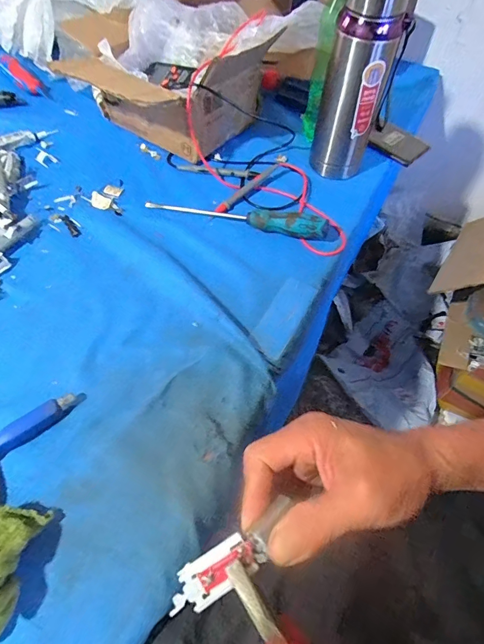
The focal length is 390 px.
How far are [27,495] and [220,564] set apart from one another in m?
0.212

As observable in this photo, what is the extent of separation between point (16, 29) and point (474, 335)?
1086 millimetres

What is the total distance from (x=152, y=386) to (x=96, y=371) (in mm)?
61

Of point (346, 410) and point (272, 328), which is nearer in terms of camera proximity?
point (272, 328)

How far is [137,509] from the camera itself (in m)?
0.343

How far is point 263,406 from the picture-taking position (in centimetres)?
40.4

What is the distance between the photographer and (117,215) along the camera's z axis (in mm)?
536

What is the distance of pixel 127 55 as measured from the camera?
59.6 cm

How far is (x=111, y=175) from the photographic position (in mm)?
587

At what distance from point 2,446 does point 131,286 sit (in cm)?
21.3

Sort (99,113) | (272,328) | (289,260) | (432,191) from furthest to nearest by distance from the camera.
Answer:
(432,191) > (99,113) > (289,260) > (272,328)

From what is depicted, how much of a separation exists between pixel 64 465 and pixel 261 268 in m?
0.305

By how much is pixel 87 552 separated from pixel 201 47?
2.217 ft

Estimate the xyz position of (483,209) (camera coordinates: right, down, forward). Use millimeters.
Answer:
(605, -281, 984)

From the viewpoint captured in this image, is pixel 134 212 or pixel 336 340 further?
pixel 336 340

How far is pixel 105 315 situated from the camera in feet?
1.478

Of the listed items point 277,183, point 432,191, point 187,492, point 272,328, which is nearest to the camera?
point 187,492

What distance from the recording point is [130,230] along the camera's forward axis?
1.691ft

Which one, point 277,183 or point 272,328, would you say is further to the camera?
point 277,183

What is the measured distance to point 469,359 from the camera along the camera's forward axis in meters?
0.891

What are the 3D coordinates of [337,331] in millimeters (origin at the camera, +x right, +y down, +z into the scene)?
(274, 28, 1121)

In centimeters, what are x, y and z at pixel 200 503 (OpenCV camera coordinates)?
(-3.7, 16.0, 34.6)

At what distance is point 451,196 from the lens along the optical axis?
0.975 meters
